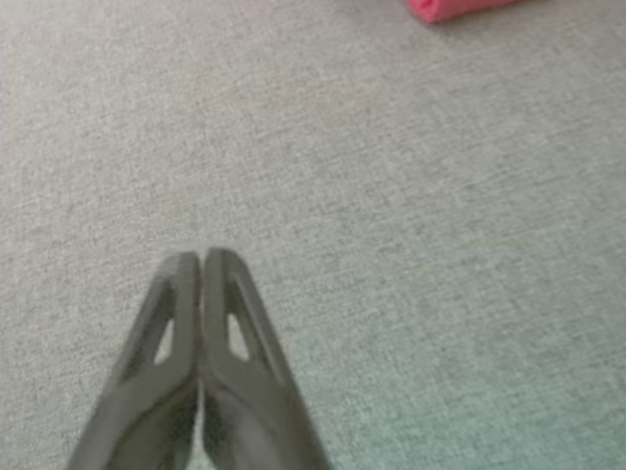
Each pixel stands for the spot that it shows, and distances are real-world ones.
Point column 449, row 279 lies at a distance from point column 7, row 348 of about 11.8 centimeters.
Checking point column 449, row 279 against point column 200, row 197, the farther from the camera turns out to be point column 200, row 197.
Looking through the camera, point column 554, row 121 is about 20.2 centimeters away.
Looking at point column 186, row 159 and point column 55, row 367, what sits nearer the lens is point column 55, row 367.
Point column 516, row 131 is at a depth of 20.2 centimeters.
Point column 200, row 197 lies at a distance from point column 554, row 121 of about 10.1 centimeters.
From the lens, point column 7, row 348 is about 18.1 centimeters away.
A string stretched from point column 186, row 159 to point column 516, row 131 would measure 9.6 centimeters.
